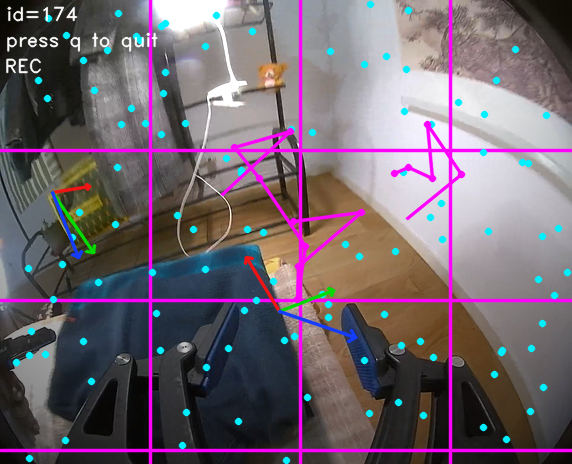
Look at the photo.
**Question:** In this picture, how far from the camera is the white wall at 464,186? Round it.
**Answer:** 44 centimetres

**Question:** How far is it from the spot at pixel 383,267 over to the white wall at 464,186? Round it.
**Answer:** 39 centimetres

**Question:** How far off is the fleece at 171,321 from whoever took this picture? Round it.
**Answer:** 17 centimetres

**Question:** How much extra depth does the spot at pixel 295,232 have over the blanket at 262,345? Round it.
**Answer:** 73 centimetres

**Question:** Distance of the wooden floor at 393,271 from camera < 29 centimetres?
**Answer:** no

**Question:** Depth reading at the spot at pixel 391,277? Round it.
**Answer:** 66 centimetres

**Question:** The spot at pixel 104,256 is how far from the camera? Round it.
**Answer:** 87 centimetres

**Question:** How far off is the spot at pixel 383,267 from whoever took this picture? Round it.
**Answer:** 70 centimetres

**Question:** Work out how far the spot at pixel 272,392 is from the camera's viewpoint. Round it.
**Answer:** 12 centimetres

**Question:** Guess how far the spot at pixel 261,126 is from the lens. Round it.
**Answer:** 103 centimetres

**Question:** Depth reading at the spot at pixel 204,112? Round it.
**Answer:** 89 centimetres

